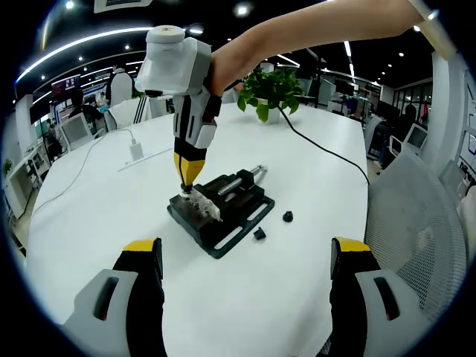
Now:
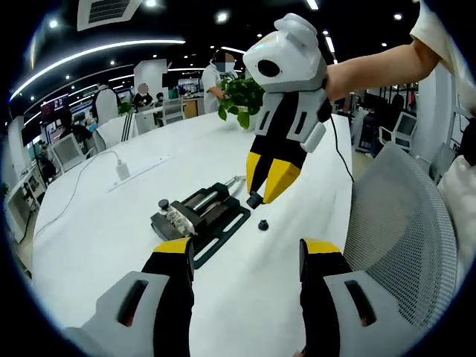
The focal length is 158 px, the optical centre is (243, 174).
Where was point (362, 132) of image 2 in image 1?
[373, 139]
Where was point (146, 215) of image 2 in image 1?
[164, 197]
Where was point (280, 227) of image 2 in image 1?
[304, 220]
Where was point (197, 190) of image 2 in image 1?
[218, 175]
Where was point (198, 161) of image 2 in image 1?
[217, 147]
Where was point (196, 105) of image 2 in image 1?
hidden
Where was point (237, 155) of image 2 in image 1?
[257, 147]
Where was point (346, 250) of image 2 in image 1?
hidden
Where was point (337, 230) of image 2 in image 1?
[355, 228]
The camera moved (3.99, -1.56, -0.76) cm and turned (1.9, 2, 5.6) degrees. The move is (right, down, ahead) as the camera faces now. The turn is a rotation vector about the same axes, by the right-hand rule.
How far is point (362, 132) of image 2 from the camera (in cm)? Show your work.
Same point in image 1: (373, 139)
Lens distortion: too large to triangulate
Depth by eye ≈ 211.8 cm
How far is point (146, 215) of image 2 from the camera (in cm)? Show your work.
Same point in image 1: (164, 197)
Lens distortion: too large to triangulate
Depth by eye ≈ 28.7 cm
